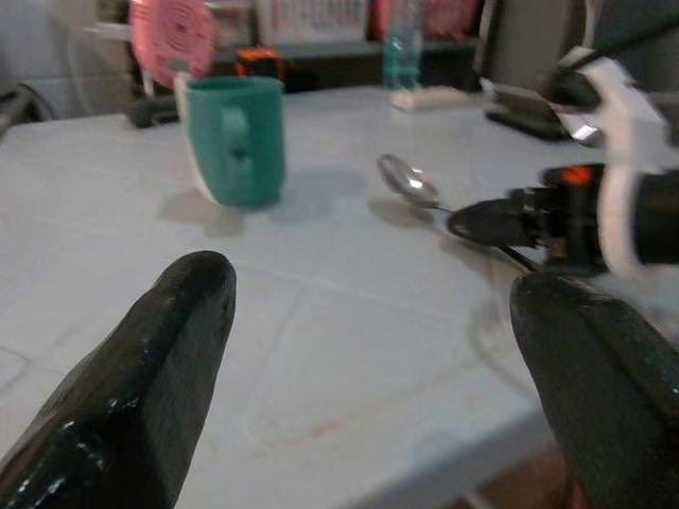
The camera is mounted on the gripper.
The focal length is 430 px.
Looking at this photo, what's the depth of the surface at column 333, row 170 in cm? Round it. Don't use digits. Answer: Forty-four centimetres
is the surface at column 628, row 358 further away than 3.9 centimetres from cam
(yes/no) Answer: Yes
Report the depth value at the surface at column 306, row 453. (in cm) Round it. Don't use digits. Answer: Seventeen centimetres
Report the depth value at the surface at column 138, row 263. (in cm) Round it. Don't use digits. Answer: Twenty-nine centimetres
